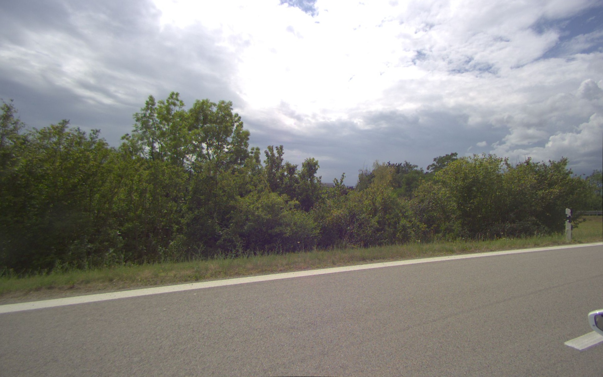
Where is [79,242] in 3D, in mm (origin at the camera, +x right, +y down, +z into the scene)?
(-6572, 1442, 9072)

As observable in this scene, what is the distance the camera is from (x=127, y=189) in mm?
10052

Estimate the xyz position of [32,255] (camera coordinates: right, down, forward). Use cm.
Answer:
(-730, 167, 831)

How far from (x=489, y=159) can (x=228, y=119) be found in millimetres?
15777

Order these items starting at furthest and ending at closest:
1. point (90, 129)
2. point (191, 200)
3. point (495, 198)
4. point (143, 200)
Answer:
point (495, 198) → point (191, 200) → point (143, 200) → point (90, 129)

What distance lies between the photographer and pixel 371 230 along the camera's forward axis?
1552 centimetres

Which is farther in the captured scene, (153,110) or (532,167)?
(532,167)

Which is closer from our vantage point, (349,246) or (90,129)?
(90,129)

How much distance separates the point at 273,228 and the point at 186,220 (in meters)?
2.99

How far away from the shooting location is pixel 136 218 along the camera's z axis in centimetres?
1007

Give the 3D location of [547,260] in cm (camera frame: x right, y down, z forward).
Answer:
(551, 152, 698)

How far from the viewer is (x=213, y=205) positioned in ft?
39.9

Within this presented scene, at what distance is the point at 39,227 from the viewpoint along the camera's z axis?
8.58m

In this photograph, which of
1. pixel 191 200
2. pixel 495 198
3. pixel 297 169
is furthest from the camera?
pixel 495 198

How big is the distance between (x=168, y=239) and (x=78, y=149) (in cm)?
431

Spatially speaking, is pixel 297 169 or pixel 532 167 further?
pixel 532 167

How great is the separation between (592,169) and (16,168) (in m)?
82.7

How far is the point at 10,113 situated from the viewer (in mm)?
8293

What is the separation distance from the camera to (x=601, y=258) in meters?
7.37

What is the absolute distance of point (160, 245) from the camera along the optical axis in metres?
10.2

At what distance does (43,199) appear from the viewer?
8435 mm

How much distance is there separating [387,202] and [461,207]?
14.0 ft

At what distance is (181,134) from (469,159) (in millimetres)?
17022
